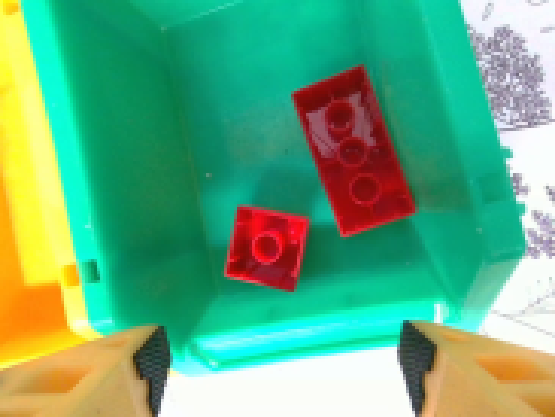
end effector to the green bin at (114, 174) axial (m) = 0.038
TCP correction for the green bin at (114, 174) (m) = 0.056 left, 0.034 up
